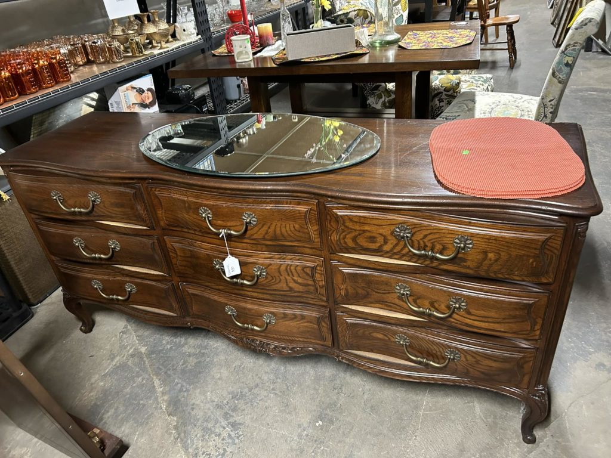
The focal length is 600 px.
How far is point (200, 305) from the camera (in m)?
2.136
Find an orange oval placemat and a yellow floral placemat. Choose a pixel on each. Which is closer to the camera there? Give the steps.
Orange oval placemat: at (505, 158), depth: about 169.8 cm
Yellow floral placemat: at (284, 59), depth: about 257.7 cm
Compare the depths: 169.8 < 257.7
Answer: orange oval placemat
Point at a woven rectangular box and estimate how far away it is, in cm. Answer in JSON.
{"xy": [320, 42], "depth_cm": 252.2}
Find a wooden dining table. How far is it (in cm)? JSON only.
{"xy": [346, 70], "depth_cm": 244.3}
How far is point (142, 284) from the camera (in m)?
2.170
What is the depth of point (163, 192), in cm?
188.8
